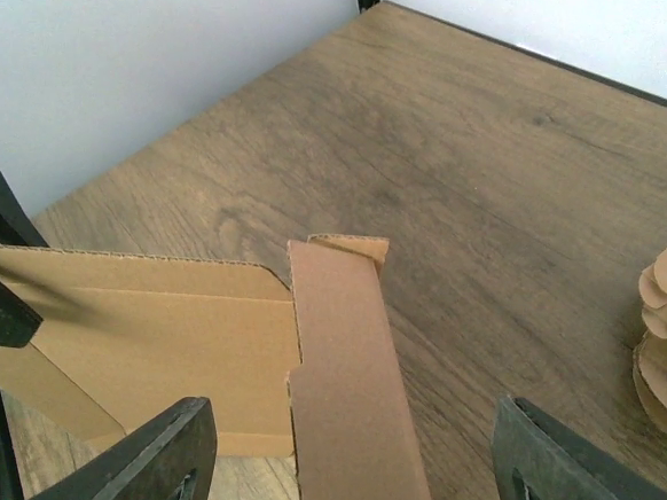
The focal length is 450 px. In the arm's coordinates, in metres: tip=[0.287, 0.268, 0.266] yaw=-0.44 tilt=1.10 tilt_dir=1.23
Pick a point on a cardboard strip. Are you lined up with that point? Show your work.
Cardboard strip: at (360, 462)
Where the gripper would land if lowered straight down: (360, 435)
Gap right in the picture ≈ 0.000 m
Gap up in the picture ≈ -0.005 m
Picture right, in the arm's axes = (cos(yaw), sin(yaw)) = (cos(-0.44), sin(-0.44)) = (0.905, -0.426)
Picture up, in the arm's axes = (-sin(yaw), cos(yaw)) = (0.426, 0.905)
Move = gap right · picture right + gap up · picture up = 0.000 · (0.905, -0.426) + (-0.005) · (0.426, 0.905) = (-0.002, -0.005) m
New position = tip + move = (0.287, 0.268) + (-0.002, -0.005) = (0.285, 0.263) m
Length of the move = √((-0.002)² + (-0.005)²) = 0.005 m
Lined up (within 0.02 m)? 0.005 < 0.02, so yes
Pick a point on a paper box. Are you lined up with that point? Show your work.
Paper box: at (140, 334)
Where the gripper would land if lowered straight down: (360, 435)
Gap right in the picture ≈ -0.106 m
Gap up in the picture ≈ 0.063 m
Picture right, in the arm's axes = (cos(yaw), sin(yaw)) = (cos(-0.44), sin(-0.44)) = (0.905, -0.426)
Picture up, in the arm's axes = (-sin(yaw), cos(yaw)) = (0.426, 0.905)
Move = gap right · picture right + gap up · picture up = -0.106 · (0.905, -0.426) + 0.063 · (0.426, 0.905) = (-0.069, 0.102) m
New position = tip + move = (0.287, 0.268) + (-0.069, 0.102) = (0.218, 0.370) m
Length of the move = √((-0.069)² + 0.102²) = 0.123 m
Lined up (within 0.02 m)? 0.123 ≥ 0.02, so no
